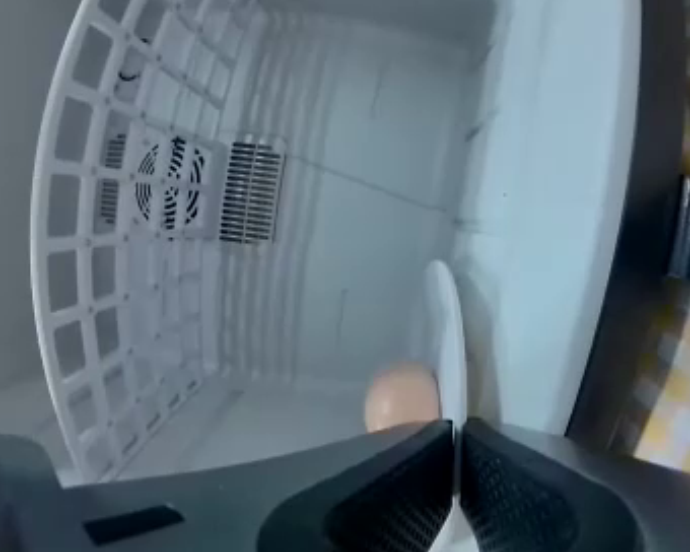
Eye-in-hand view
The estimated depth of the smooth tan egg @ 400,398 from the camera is 141 mm.
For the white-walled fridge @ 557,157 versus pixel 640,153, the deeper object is the white-walled fridge @ 557,157.
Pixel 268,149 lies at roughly 274 mm from the camera.
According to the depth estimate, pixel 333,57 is 249 mm from the camera.
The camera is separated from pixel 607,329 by 61 mm.
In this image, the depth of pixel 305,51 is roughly 253 mm.
